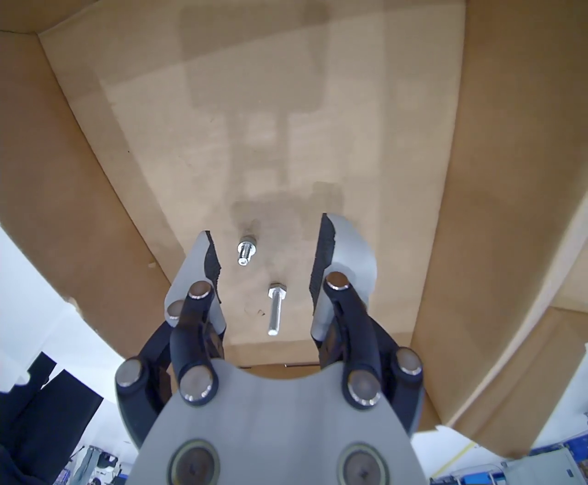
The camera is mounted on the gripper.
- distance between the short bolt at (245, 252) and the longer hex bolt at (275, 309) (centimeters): 5.0
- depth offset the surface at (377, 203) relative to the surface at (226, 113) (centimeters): 2.1
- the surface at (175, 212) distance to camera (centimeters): 14.8
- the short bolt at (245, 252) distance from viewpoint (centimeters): 15.1
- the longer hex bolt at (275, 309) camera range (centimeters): 16.5
